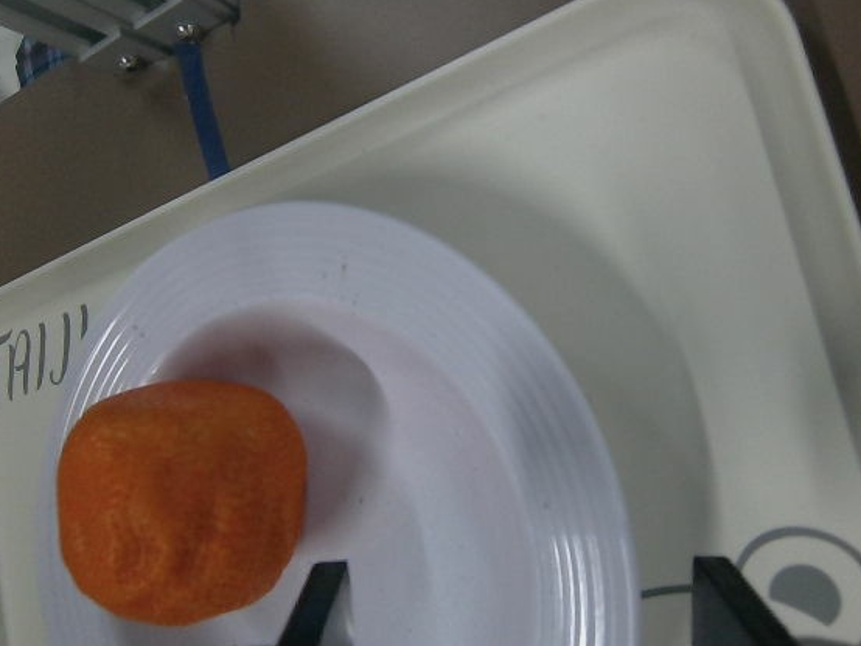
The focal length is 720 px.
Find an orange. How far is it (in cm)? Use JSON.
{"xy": [184, 471], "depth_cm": 20.7}
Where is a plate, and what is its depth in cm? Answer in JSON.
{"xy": [463, 486], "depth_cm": 22.8}
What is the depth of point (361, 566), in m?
0.243
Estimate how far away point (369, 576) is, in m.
0.242
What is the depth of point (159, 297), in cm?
25.9
